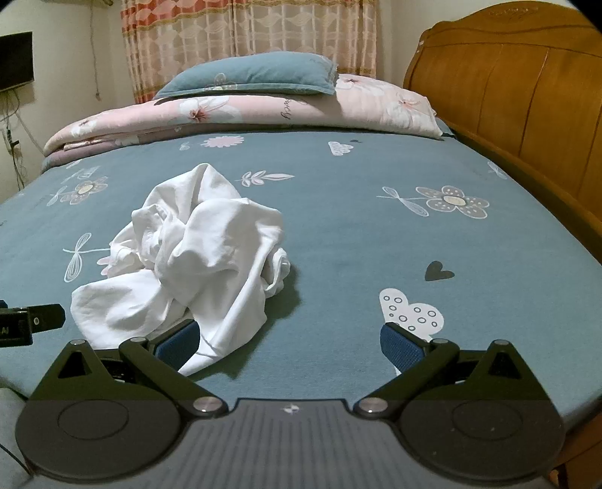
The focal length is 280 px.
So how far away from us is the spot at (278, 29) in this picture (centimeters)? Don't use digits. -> one hundred eighty centimetres
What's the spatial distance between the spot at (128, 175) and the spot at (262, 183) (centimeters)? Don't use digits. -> forty-four centimetres
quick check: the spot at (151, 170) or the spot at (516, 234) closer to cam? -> the spot at (516, 234)
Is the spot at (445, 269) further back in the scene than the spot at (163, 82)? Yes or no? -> no
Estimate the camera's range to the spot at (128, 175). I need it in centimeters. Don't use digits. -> sixty-nine centimetres
